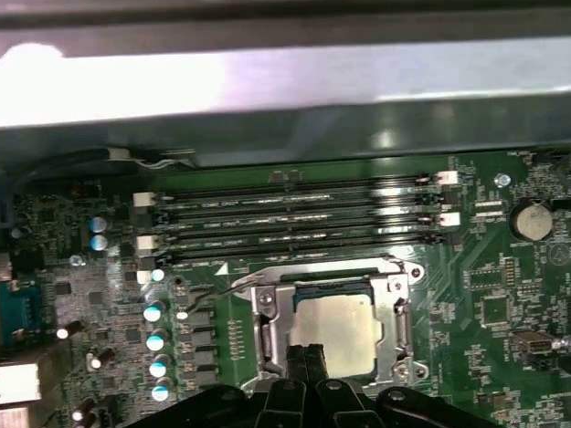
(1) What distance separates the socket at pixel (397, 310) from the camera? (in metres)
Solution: approximately 0.192 metres
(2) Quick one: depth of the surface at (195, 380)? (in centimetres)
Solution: approximately 18.6 centimetres
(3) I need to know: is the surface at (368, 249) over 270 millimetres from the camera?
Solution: no
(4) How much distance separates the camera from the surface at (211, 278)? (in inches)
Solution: approximately 7.5 inches
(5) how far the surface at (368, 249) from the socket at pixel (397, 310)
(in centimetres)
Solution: approximately 3.6 centimetres
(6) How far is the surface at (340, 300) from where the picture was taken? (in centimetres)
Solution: approximately 18.7 centimetres
